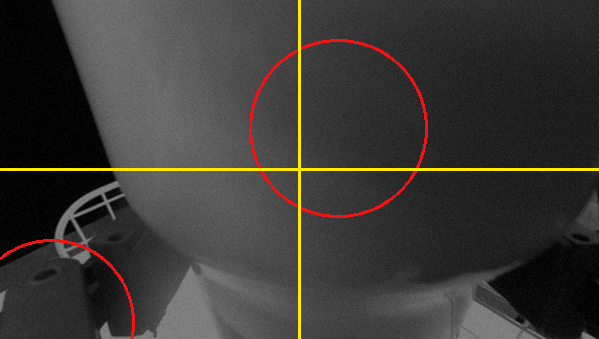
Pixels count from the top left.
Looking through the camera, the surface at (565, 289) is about 6.7cm away.
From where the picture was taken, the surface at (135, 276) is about 6.8cm away.
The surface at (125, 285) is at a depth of 6.9cm.
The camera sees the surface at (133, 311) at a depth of 7.1cm.
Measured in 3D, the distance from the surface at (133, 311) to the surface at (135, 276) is 1.0cm.
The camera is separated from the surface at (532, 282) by 7.2cm.
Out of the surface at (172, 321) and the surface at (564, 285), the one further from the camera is the surface at (172, 321).
